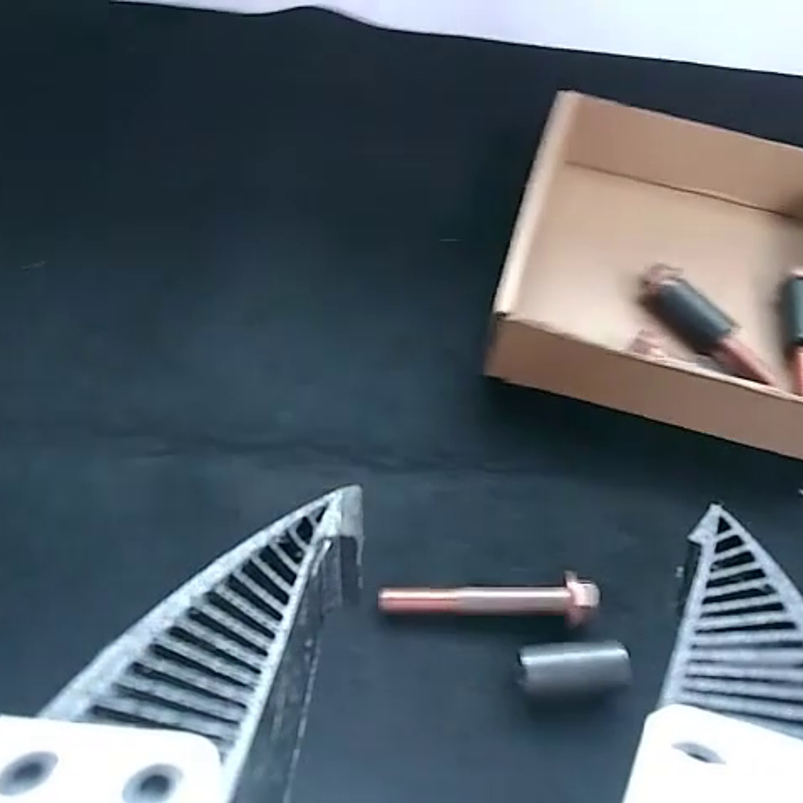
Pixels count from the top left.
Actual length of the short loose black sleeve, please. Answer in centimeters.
3cm

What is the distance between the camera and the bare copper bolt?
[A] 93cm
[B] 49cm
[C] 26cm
C

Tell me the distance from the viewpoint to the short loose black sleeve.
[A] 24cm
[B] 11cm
A

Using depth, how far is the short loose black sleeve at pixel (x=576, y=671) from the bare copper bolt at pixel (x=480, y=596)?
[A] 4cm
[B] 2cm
A

